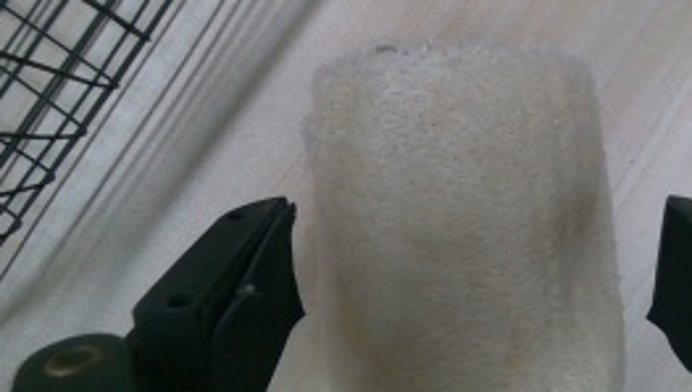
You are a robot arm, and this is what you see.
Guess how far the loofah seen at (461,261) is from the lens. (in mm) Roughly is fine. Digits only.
96
